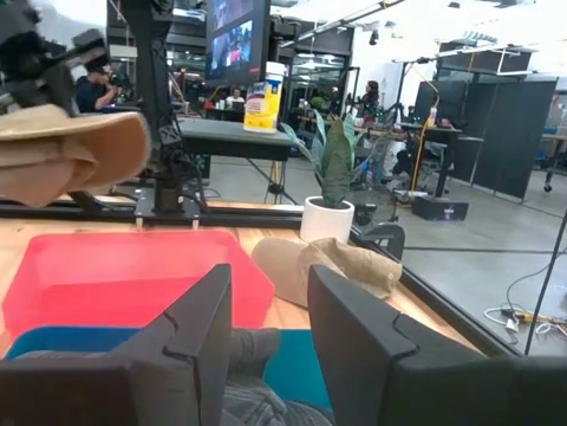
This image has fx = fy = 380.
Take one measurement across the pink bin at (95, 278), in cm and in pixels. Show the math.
True size ≈ 26.0 cm
Edge pixels: (11, 287), (265, 276)
Size in the image = √((265 − 11)² + (287 − 276)²) = 254 px
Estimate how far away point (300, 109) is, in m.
5.04
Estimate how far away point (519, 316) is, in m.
2.23
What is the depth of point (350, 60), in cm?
496.0
